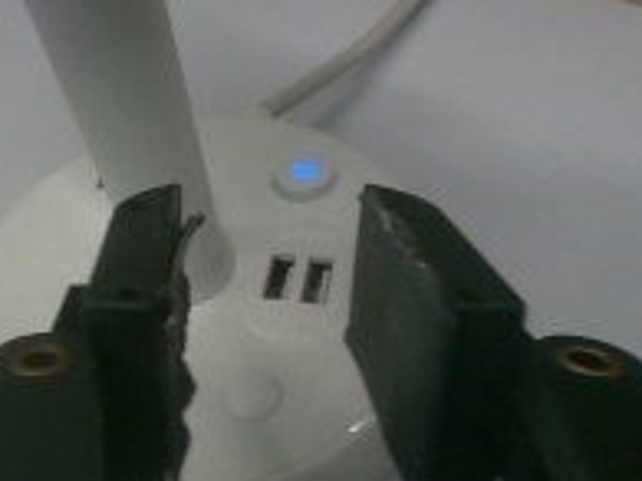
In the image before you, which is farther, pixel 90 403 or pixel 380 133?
pixel 380 133

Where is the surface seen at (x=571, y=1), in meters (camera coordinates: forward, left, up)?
(0.284, -0.093, 0.090)

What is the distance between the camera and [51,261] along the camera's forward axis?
0.171m

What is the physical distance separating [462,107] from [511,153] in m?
0.027

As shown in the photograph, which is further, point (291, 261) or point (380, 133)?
point (380, 133)

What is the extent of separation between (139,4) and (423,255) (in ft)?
0.202

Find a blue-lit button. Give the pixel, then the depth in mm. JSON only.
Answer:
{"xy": [301, 172], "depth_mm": 183}

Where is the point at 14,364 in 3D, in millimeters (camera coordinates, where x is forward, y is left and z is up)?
(67, 30, -12)

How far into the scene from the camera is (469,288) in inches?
3.06

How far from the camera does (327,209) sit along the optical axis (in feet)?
0.583

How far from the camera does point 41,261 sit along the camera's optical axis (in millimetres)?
171

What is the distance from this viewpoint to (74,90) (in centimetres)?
12.1

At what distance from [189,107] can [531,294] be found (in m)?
0.107

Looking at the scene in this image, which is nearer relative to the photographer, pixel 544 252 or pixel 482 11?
pixel 544 252

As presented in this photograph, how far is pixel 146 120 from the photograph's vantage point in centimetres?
12.5

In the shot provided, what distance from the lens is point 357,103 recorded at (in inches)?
9.91

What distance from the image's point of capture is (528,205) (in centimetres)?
21.6

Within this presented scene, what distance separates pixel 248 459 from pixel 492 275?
0.074m
